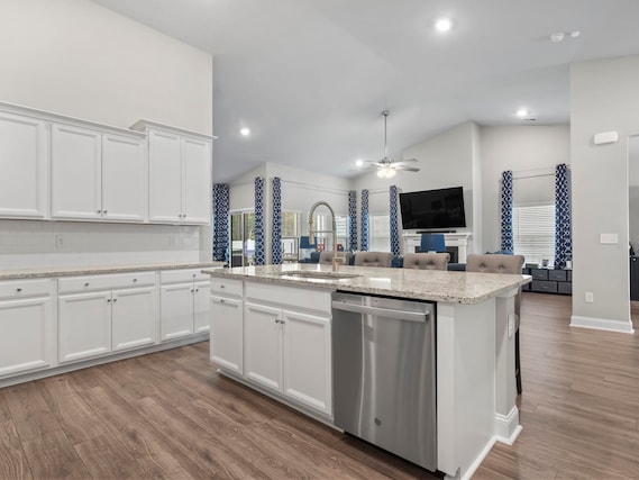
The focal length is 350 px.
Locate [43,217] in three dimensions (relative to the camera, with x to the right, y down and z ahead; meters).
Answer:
(-2.45, -0.20, 3.20)

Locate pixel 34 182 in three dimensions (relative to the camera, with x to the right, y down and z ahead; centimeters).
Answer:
(-249, -50, 314)

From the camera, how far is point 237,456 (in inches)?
72.8

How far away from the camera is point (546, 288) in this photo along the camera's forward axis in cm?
716

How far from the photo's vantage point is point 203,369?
10.4ft

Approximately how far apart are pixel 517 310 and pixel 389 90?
4893 mm

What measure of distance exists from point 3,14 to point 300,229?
7.51 m

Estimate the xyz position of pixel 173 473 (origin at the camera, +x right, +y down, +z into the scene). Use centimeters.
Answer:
(-71, 114, 172)

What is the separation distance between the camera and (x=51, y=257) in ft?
11.3

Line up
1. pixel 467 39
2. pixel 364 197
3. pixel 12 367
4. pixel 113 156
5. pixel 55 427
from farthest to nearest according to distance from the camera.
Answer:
pixel 364 197
pixel 467 39
pixel 113 156
pixel 12 367
pixel 55 427

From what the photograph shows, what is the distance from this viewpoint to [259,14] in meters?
3.94

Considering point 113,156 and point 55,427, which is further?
point 113,156

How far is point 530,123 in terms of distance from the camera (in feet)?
24.5

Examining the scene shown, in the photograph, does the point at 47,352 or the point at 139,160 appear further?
the point at 139,160

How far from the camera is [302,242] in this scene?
9.39 metres

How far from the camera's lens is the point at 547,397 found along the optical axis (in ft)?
8.06

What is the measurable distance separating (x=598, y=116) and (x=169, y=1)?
17.2 ft

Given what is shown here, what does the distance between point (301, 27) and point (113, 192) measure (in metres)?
2.90

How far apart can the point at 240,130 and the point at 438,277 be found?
20.1 ft

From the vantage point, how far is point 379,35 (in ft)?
14.6

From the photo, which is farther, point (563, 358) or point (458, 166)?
point (458, 166)

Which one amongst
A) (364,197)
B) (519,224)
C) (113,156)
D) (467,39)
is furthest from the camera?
(364,197)

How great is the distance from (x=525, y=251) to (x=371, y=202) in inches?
183
